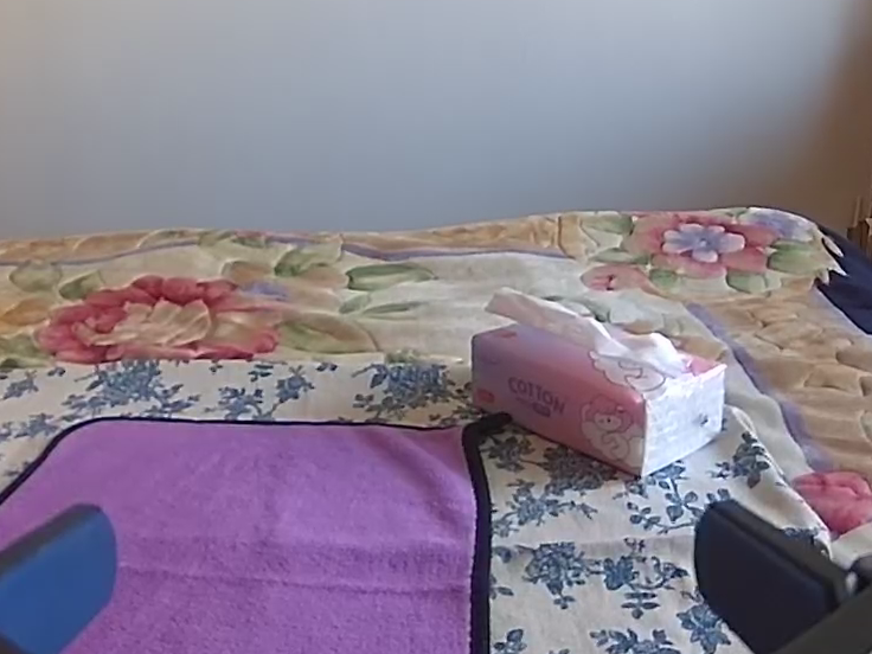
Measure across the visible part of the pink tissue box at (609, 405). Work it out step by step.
Actual span ~ 17.9 cm
Endpoints: (474, 380), (723, 427)
Apparent span = sqrt((723 - 474)**2 + (427 - 380)**2) = 253 px
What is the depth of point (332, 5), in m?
1.780
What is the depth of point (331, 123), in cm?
185.5
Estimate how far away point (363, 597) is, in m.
0.409
